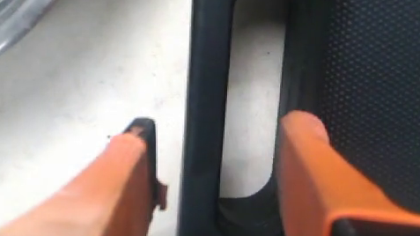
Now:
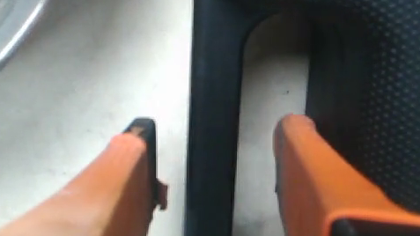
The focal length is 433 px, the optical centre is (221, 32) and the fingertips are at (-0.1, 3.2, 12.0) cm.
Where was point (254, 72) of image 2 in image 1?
[241, 33]
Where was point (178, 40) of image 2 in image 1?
[178, 6]
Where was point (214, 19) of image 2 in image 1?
out of view
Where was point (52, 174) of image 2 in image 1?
[70, 118]
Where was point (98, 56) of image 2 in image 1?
[110, 20]
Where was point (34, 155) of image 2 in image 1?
[55, 101]
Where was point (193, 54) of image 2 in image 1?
[193, 16]
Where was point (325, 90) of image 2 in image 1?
[297, 43]
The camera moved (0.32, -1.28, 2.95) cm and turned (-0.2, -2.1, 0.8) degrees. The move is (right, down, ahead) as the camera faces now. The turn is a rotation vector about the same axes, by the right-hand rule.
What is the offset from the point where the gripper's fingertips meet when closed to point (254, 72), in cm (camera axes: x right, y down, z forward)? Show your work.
In image 1: (241, 33)
Lens distortion: small
With the camera's turn undone = (241, 33) rotated by (0.2, 2.1, -0.8) degrees = (257, 31)
Parallax in y = 31 - 72 = -41 px
Pixels from centre = 31 - 32 = -1 px
Depth = (focal length * move down - pixels from centre * move ahead) / parallax = (433 * (-1.28) - (-1) * 2.95) / (-41) = (-554.24 - (-2.95)) / (-41) = -551.29 / (-41) = 13.4 cm
Right of the camera = (x - centre x) * depth / focal length = (254 - 221) * 13.4 / 433 = 1.0 cm
Down from the camera = (y - centre y) * depth / focal length = (72 - 32) * 13.4 / 433 = 1.2 cm
From the fingertips = (right, down, depth) - fingertips = (1.0, 1.2, 13.4) - (-0.1, 3.2, 12.0) = (1.1, -2.0, 1.4) cm
Would the fingertips close on that exact spot? no
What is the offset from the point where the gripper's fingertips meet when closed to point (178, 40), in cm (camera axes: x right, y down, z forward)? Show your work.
In image 1: (178, 6)
Lens distortion: small
With the camera's turn undone = (178, 6) rotated by (0.2, 2.1, -0.8) degrees = (194, 5)
Parallax in y = 5 - 40 = -35 px
Pixels from centre = 5 - 32 = -27 px
Depth = (focal length * move down - pixels from centre * move ahead) / parallax = (433 * (-1.28) - (-27) * 2.95) / (-35) = (-554.24 - (-79.65)) / (-35) = -474.59 / (-35) = 13.6 cm
Right of the camera = (x - centre x) * depth / focal length = (178 - 221) * 13.6 / 433 = -1.4 cm
Down from the camera = (y - centre y) * depth / focal length = (40 - 32) * 13.6 / 433 = 0.3 cm
From the fingertips = (right, down, depth) - fingertips = (-1.4, 0.3, 13.6) - (-0.1, 3.2, 12.0) = (-1.3, -2.9, 1.6) cm
Would the fingertips close on that exact spot? no
